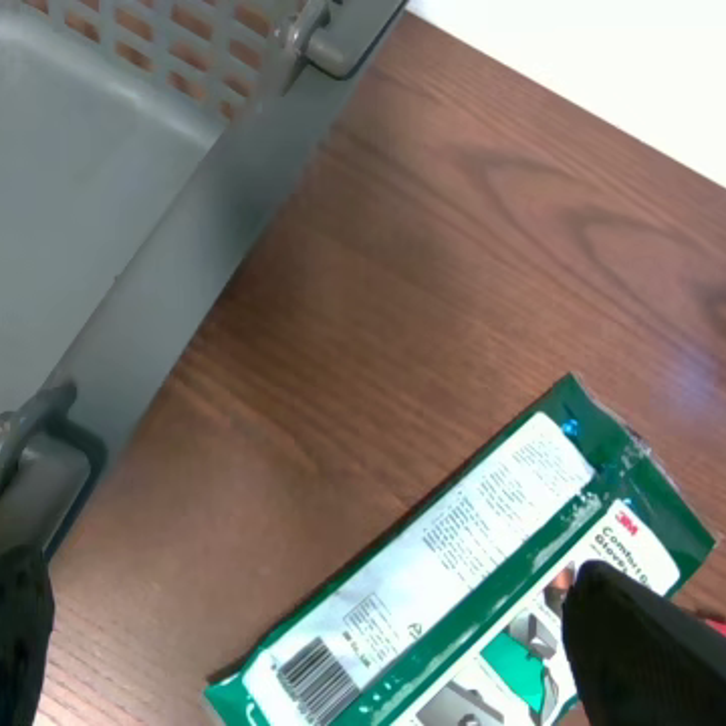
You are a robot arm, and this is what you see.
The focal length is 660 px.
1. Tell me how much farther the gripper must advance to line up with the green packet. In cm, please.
18.1 cm.
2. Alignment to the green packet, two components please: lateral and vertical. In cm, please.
Right 6.7 cm / down 22.2 cm.
